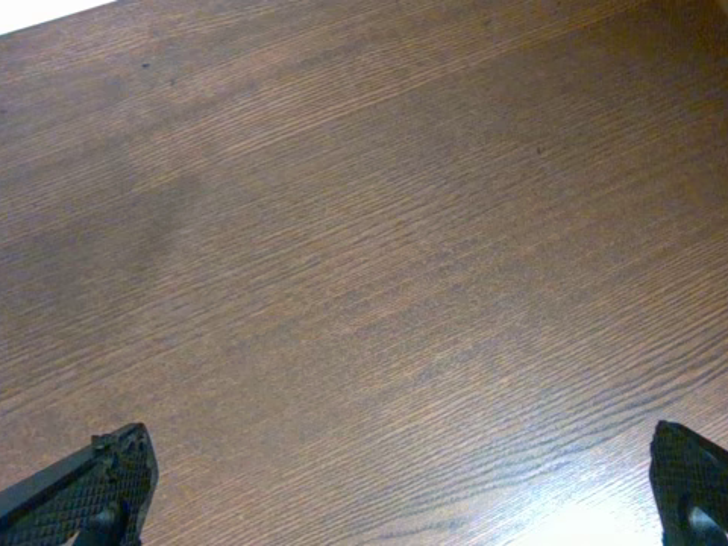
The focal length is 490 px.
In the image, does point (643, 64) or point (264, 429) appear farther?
point (643, 64)

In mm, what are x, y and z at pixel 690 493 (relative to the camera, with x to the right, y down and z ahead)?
(52, 35, 75)

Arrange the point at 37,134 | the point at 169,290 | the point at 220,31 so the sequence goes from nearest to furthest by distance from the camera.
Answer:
1. the point at 169,290
2. the point at 37,134
3. the point at 220,31

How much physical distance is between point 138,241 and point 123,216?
2.1 centimetres

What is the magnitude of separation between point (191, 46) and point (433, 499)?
346 mm

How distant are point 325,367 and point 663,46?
0.359m

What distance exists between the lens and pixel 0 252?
1.048 feet

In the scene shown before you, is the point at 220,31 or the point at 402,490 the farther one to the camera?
the point at 220,31

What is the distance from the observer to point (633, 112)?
0.358 meters

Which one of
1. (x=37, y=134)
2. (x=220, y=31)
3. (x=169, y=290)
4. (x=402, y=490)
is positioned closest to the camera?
(x=402, y=490)

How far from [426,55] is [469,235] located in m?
0.142

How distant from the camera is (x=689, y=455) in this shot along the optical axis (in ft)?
0.252

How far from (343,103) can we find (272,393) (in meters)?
0.204

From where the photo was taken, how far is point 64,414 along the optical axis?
298mm

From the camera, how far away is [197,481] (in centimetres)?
29.2

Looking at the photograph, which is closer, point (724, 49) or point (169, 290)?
point (169, 290)

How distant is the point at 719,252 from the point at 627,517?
0.193m

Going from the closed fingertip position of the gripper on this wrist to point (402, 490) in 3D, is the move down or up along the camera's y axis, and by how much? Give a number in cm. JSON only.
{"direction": "down", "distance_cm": 9.6}

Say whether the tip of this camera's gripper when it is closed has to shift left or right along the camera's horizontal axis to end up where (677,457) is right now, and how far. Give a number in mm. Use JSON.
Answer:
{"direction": "right", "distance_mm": 48}

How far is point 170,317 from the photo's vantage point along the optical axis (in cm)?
31.3

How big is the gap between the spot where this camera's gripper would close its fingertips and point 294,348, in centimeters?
22.2

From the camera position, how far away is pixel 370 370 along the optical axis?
0.309m

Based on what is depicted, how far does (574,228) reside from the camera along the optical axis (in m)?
0.335

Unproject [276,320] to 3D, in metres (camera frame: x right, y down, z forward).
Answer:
(-0.055, 0.030, 0.314)

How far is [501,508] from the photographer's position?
0.292 m

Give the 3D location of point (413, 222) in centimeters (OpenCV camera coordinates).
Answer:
(3.4, -3.4, 33.2)

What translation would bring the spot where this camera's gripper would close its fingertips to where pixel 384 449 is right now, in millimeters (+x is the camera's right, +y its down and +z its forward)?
(8, 73, 204)
